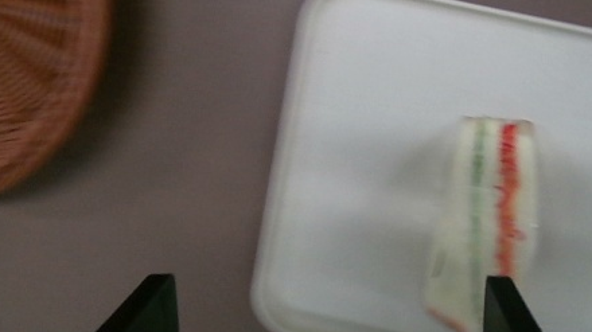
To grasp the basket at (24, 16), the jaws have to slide left.
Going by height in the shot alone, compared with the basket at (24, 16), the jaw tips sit lower.
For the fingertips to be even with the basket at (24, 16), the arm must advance 23 cm.
